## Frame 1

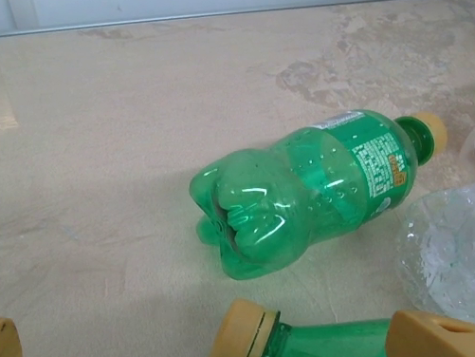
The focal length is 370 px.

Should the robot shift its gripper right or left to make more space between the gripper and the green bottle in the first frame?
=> left
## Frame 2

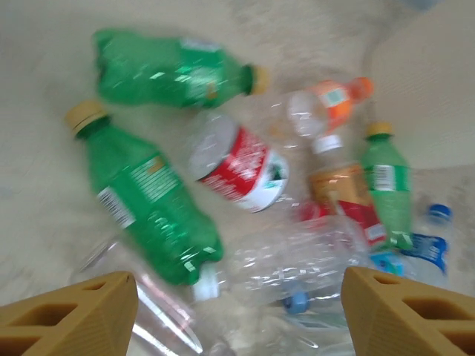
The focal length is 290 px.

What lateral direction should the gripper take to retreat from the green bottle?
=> right
